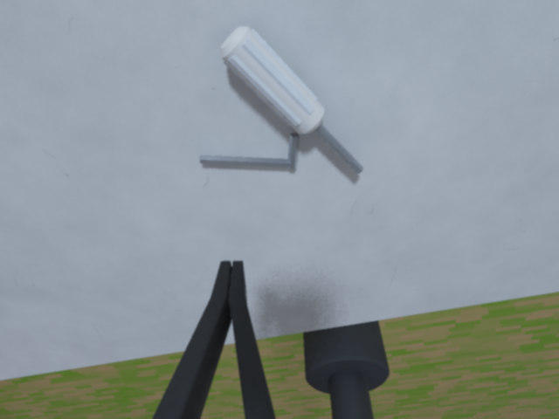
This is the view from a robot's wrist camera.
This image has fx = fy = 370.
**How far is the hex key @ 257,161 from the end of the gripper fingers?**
91mm

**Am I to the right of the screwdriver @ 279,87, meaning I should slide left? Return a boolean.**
false

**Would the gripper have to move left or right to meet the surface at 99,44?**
left

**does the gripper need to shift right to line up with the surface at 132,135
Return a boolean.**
false

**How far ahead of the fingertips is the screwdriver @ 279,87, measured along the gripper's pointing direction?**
74mm

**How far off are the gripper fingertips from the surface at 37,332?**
321mm

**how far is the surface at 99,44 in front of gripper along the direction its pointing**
94mm

